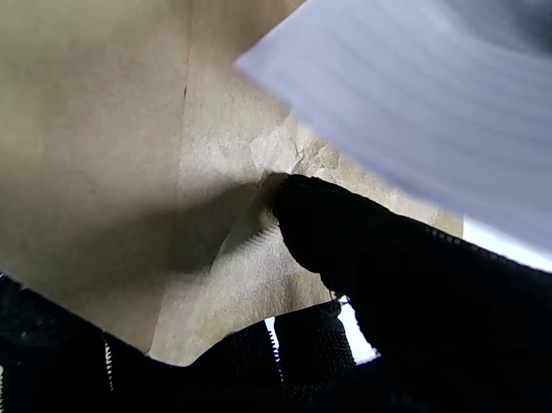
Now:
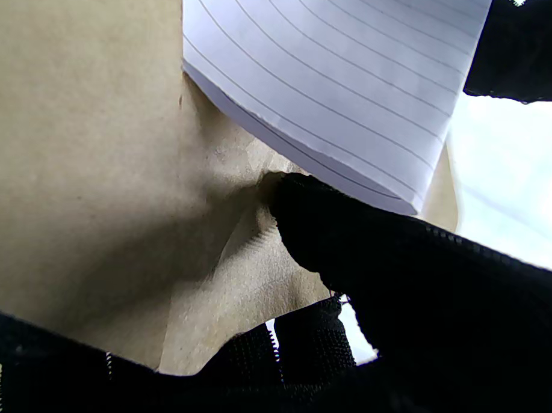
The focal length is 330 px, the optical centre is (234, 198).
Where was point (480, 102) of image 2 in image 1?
hidden
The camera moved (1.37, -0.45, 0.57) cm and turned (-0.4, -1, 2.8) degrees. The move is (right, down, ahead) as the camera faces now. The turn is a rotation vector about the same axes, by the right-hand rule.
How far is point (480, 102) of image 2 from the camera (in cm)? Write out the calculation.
Match in image 1: hidden, so can't triangulate
Estimated depth ≈ 67.4 cm
